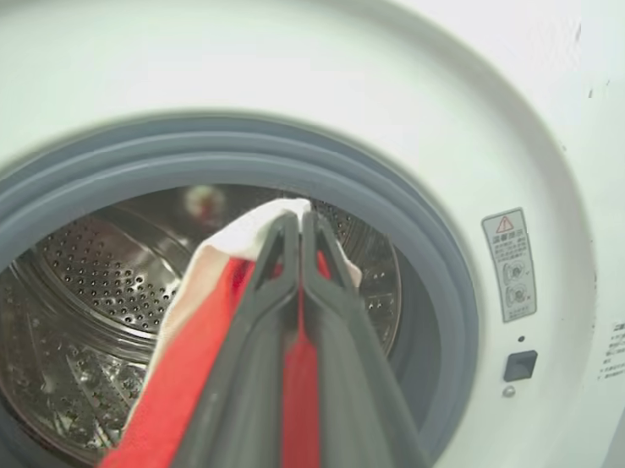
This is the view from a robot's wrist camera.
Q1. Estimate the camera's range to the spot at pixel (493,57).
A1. 19.1 cm

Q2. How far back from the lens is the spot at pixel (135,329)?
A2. 62.1 cm

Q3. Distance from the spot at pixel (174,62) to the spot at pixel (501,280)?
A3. 22.8 cm

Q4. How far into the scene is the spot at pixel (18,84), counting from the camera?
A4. 16.4 cm

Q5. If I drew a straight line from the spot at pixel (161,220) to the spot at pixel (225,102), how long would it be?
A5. 44.5 cm

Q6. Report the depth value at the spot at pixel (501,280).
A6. 27.0 cm

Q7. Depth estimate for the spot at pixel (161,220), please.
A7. 59.4 cm

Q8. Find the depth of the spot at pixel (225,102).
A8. 18.7 cm

